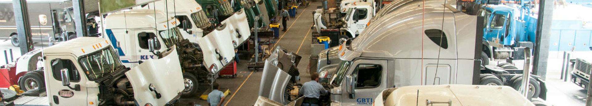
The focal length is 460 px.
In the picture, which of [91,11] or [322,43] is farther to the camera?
[322,43]

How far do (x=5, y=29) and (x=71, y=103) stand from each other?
1472 cm

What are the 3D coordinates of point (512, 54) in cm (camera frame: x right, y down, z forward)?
(697, 4, 1488)

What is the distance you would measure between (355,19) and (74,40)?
35.7 feet

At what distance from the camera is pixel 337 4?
2623cm

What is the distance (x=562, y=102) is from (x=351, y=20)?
8.27 meters

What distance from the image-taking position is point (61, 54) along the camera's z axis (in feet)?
28.2

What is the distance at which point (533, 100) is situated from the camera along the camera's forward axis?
27.1 feet

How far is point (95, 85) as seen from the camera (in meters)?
8.75

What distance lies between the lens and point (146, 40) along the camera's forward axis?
11742 mm

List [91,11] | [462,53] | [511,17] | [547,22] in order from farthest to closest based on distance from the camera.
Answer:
1. [511,17]
2. [547,22]
3. [91,11]
4. [462,53]

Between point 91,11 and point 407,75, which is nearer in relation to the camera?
point 407,75

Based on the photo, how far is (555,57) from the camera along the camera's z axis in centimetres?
1584

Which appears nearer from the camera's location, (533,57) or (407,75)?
(407,75)

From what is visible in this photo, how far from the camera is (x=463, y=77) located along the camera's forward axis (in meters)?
6.93

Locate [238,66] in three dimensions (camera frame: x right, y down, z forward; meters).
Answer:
(-1.97, 0.47, 15.80)

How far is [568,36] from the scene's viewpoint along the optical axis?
15.1m

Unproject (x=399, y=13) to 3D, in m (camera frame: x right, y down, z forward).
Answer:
(1.82, -0.69, 8.16)

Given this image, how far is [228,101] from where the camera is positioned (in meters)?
11.7

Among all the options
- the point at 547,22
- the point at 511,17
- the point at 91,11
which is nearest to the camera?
the point at 91,11

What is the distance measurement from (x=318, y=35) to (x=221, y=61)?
598 cm

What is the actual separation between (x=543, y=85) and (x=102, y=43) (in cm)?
927

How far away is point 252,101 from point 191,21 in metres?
3.76
